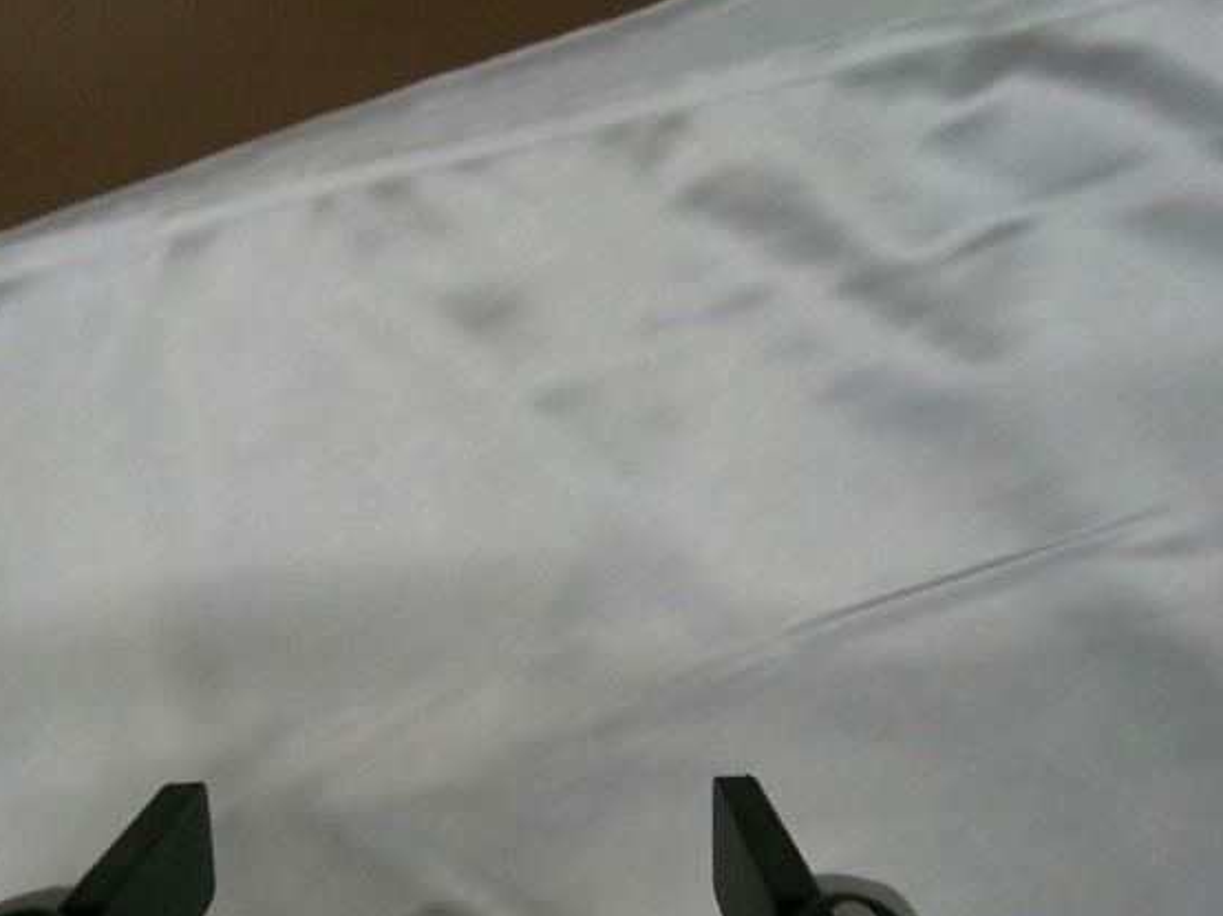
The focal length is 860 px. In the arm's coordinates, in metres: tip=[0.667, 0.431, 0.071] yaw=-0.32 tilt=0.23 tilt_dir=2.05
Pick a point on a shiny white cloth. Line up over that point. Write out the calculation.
Shiny white cloth: pixel (583, 389)
Going straight down, the gripper lands at: (523, 708)
Error right in the picture ≈ 0.018 m
Error up in the picture ≈ 0.087 m
Picture right, in the arm's axes = (cos(yaw), sin(yaw)) = (cos(-0.32), sin(-0.32)) = (0.949, -0.315)
Picture up, in the arm's axes = (-sin(yaw), cos(yaw)) = (0.315, 0.949)
Move = error right · picture right + error up · picture up = 0.018 · (0.949, -0.315) + 0.087 · (0.315, 0.949) = (0.044, 0.077) m
Goal = tip + move = (0.667, 0.431) + (0.044, 0.077) = (0.711, 0.508) m
Length of the move = √(0.044² + 0.077²) = 0.089 m
Lined up to begin with (within 0.02 m)? 0.089 ≥ 0.02, so no
